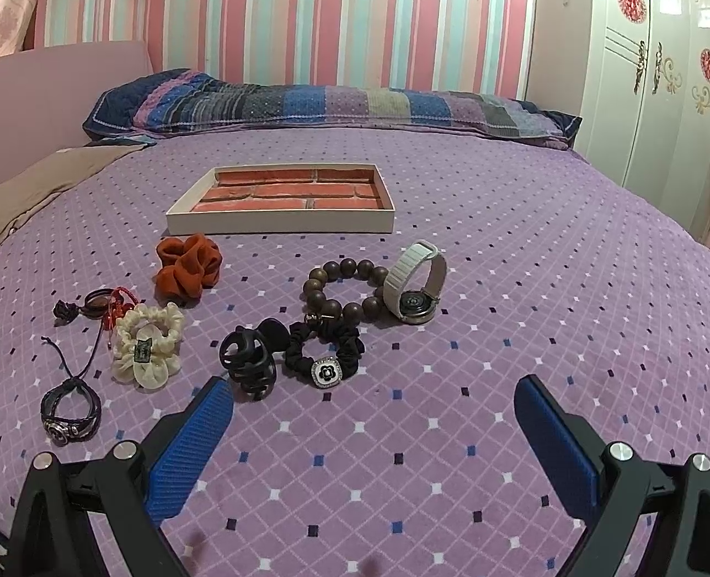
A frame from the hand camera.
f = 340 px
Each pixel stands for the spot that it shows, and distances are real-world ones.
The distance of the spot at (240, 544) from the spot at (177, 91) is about 169 cm.
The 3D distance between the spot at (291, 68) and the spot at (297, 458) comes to 194 cm.
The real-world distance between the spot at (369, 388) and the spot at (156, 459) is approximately 20 cm.
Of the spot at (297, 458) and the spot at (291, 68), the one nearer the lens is the spot at (297, 458).
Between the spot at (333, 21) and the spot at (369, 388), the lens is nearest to the spot at (369, 388).
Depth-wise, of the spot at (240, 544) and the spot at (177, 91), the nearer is the spot at (240, 544).
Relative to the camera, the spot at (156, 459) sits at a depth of 7 cm.
